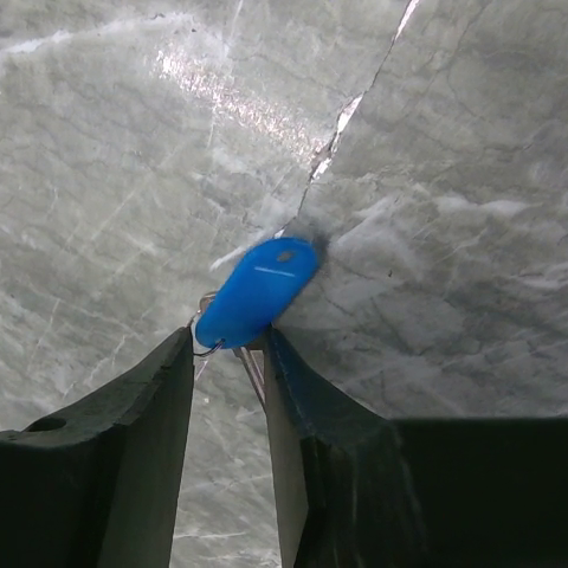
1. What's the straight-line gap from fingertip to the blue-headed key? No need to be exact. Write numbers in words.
three centimetres
